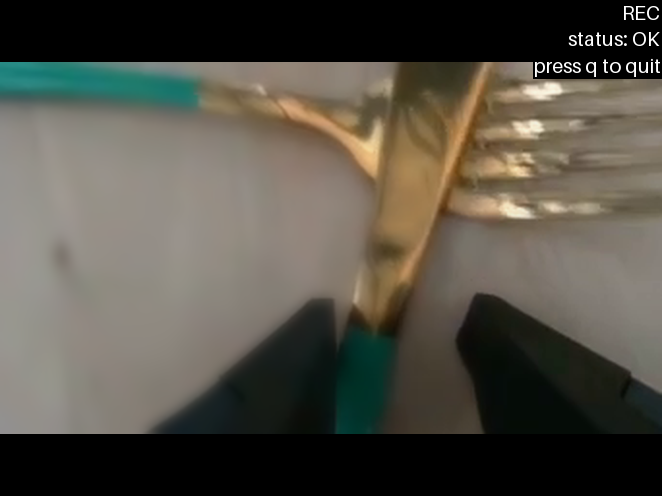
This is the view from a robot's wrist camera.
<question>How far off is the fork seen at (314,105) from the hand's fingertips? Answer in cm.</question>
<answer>Close to 4.2 cm.</answer>
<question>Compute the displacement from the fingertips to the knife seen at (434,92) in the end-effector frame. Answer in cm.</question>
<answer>Go 0.2 cm right, 4.1 cm up and 0.3 cm forward.</answer>
